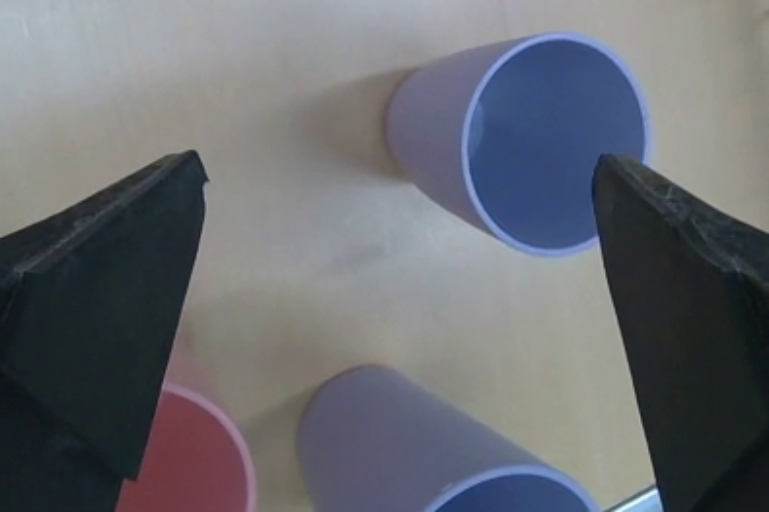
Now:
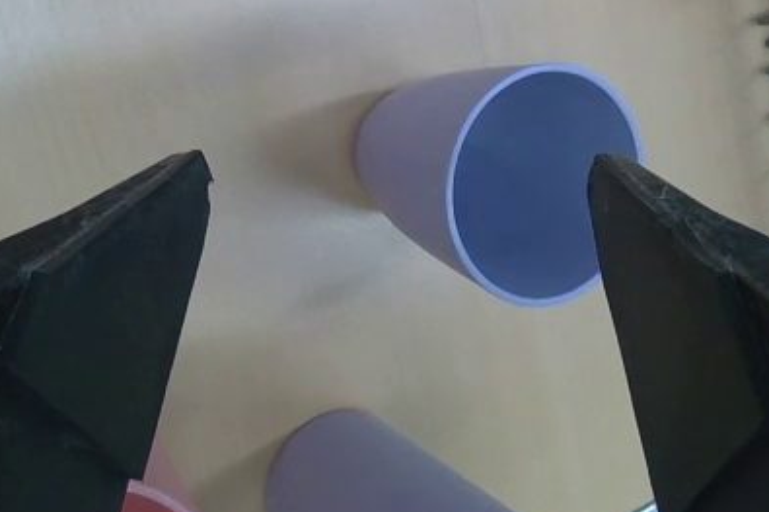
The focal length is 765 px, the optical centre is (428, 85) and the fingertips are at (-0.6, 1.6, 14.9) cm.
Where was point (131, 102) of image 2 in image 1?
[183, 73]
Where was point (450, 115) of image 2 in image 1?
[465, 81]
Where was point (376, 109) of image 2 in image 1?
[403, 86]
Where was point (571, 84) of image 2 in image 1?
[578, 52]
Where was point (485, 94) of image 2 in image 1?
[495, 62]
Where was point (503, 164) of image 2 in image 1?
[517, 131]
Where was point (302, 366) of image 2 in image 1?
[333, 324]
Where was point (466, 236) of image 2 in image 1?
[484, 196]
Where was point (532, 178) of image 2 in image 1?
[547, 146]
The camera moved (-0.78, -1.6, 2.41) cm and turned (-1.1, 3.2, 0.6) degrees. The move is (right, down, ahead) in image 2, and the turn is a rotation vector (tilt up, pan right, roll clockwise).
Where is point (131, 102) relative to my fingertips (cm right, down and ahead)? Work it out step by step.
Match in image 1: (183, 73)
Lens distortion: small
Corrected for the turn = (183, 73) rotated by (1.1, -3.2, -0.6) degrees = (135, 61)
Disparity in y = 61 − 102 = -41 px
Pixels from centre = 61 − 85 = -24 px
Depth = (focal length × move down − pixels from centre × move ahead) / disparity = (765 × (-1.6) − (-24) × 2.41) / (-41) = (-1224 − (-57.84)) / (-41) = -1166.16 / (-41) = 28.4 cm
Right of the camera = (x − centre x) × depth / focal length = (131 − 428) × 28.4 / 765 = -11.0 cm
Down from the camera = (y − centre y) × depth / focal length = (102 − 85) × 28.4 / 765 = 0.6 cm
From the fingertips = (right, down, depth) − fingertips = (-11.0, 0.6, 28.4) − (-0.6, 1.6, 14.9) = (-10.4, -1.0, 13.5) cm
Between the fingers? no
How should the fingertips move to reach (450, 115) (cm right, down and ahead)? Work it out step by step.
Match in image 1: (465, 81)
Lens distortion: small
Corrected for the turn = (465, 81) rotated by (1.1, -3.2, -0.6) degrees = (422, 66)
Disparity in y = 66 − 115 = -49 px
Pixels from centre = 66 − 85 = -19 px
Depth = (focal length × move down − pixels from centre × move ahead) / disparity = (765 × (-1.6) − (-19) × 2.41) / (-49) = (-1224 − (-45.79)) / (-49) = -1178.21 / (-49) = 24.0 cm
Right of the camera = (x − centre x) × depth / focal length = (450 − 428) × 24.0 / 765 = 0.7 cm
Down from the camera = (y − centre y) × depth / focal length = (115 − 85) × 24.0 / 765 = 0.9 cm
From the fingertips = (right, down, depth) − fingertips = (0.7, 0.9, 24.0) − (-0.6, 1.6, 14.9) = (1.3, -0.7, 9.1) cm
Between the fingers? no
